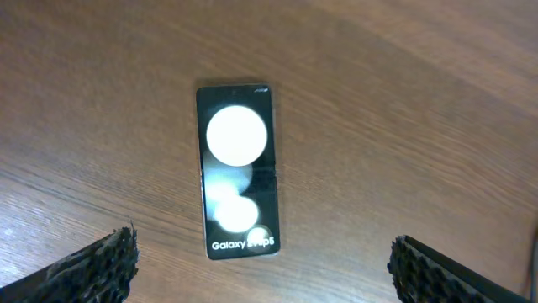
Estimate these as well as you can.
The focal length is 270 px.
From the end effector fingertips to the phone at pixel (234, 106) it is 190mm.
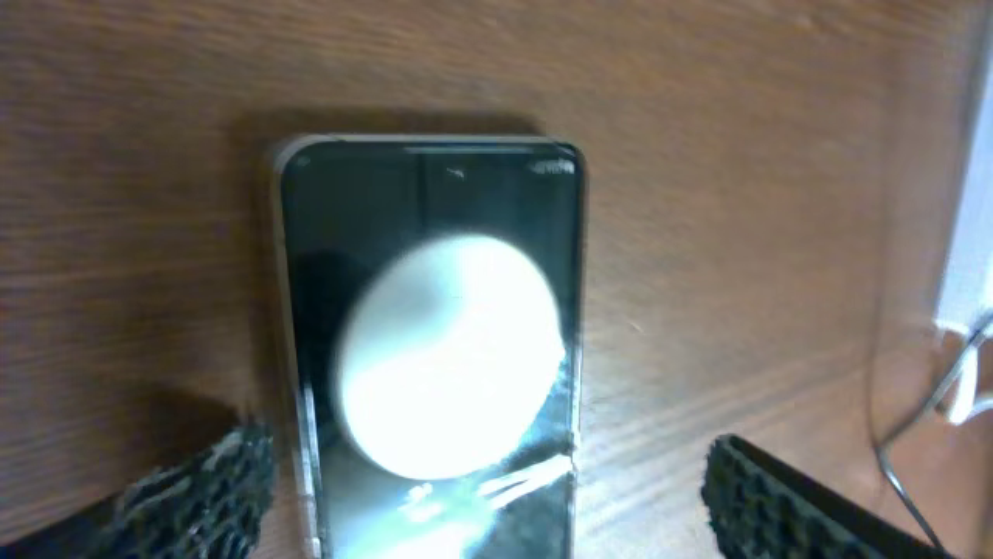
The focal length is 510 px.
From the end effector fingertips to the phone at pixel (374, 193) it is 54mm.
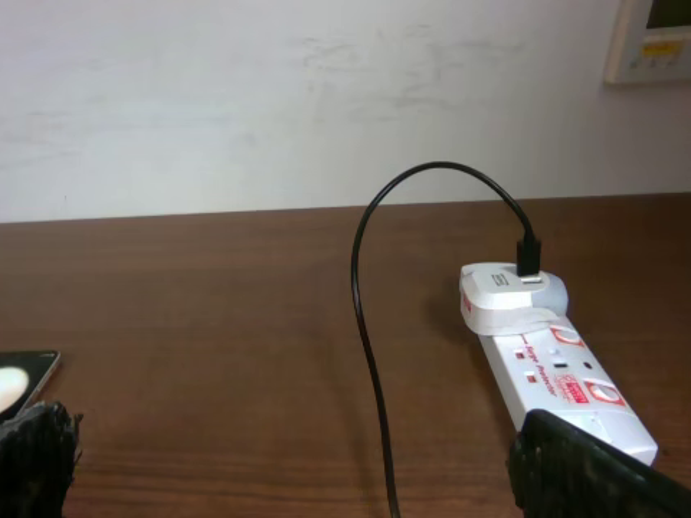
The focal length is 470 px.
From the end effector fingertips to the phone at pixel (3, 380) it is 356mm.
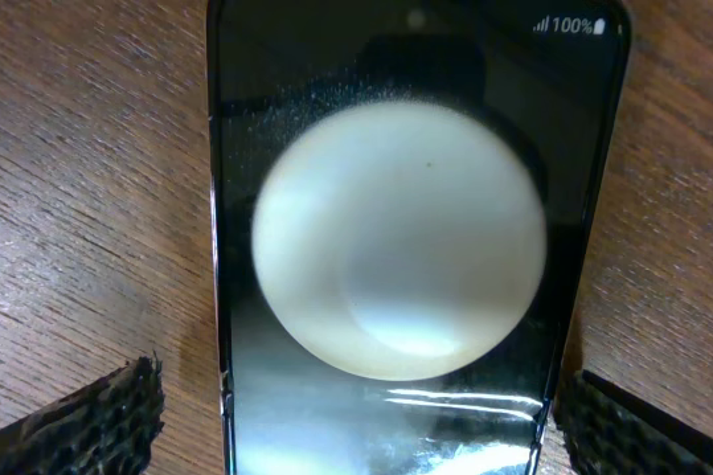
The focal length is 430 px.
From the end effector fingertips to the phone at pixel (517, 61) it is 74mm.
